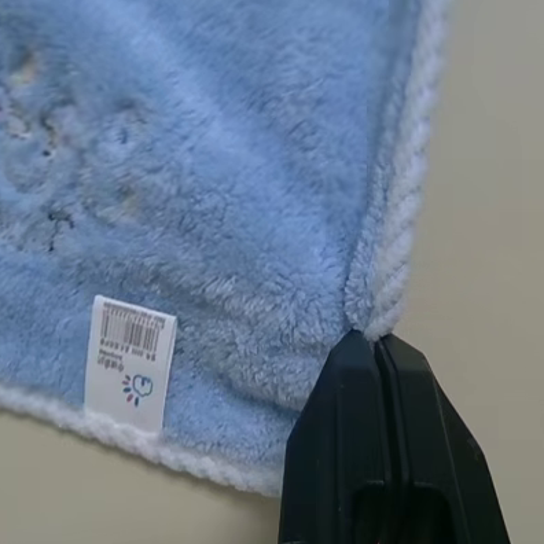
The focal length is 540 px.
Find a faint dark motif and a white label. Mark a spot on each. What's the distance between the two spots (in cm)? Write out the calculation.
Faint dark motif: pixel (21, 208), depth ≈ 13.2 cm
White label: pixel (131, 366), depth ≈ 13.1 cm
Gap across the image ≈ 4.7 cm
Depth gap = 13.2 − 13.1 = 0.1 cm
Distance = √(gap across the image² + depth gap²) = √(4.7² + 0.1²) = 4.7 cm
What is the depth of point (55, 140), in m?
0.131
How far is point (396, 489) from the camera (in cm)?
8.1
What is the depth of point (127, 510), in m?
0.147
